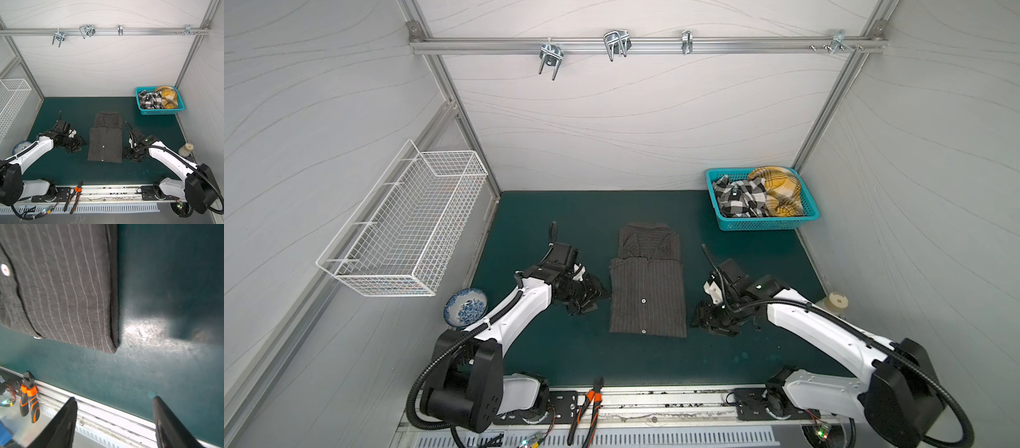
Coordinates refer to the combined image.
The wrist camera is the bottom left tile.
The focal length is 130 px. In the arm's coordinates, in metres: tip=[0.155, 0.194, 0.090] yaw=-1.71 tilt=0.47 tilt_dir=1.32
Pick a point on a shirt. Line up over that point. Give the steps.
Shirt: at (55, 282)
Going straight down, the gripper lands at: (136, 352)
Error right in the image: about -0.076 m
Error up in the image: about 0.076 m
Image right, in the arm's axes = (cos(yaw), sin(yaw)) = (cos(-1.71), sin(-1.71)) = (-0.139, -0.990)
Image up, in the arm's axes = (-sin(yaw), cos(yaw)) = (0.990, -0.139)
Move = error right * image right + error up * image up = -0.076 * (-0.139, -0.990) + 0.076 * (0.990, -0.139) = (0.086, 0.065) m
New position = tip + move = (0.155, 0.194) + (0.086, 0.065) = (0.241, 0.259) m
Length of the move = sqrt(0.086^2 + 0.065^2) = 0.108 m
Lined up before the move (within 0.02 m)? 0.108 >= 0.02, so no
